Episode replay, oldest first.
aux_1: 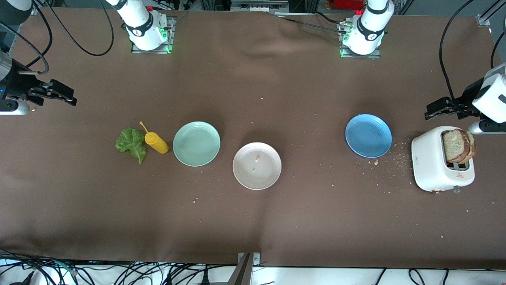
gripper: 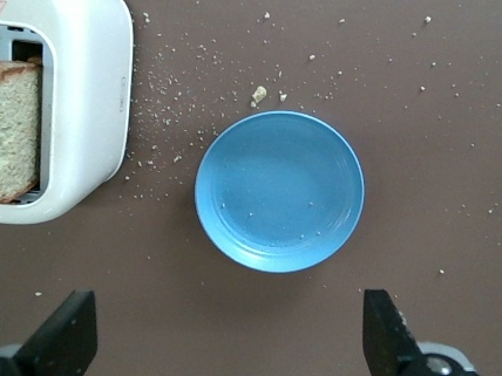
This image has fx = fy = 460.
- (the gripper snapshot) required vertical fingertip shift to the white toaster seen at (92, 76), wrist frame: Up: 8.7 cm
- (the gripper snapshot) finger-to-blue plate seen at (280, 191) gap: 39.1 cm
